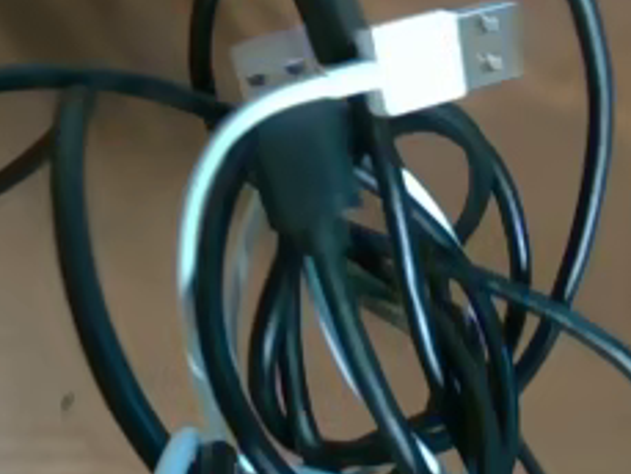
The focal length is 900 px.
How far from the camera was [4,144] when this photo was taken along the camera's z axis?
0.273 metres

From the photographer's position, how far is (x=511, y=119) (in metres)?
0.404

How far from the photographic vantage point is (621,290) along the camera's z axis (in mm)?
443

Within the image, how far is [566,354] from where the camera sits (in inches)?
16.50
